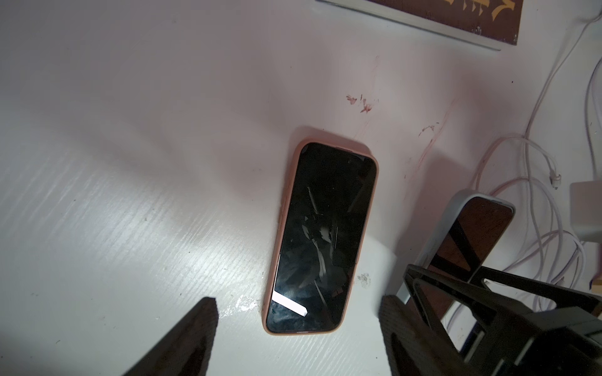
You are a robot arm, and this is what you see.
The phone near (329, 188): offset from the fingertips, in the hand frame? [meters]
Answer: 0.024 meters to the right, then 0.009 meters up, then 0.089 meters forward
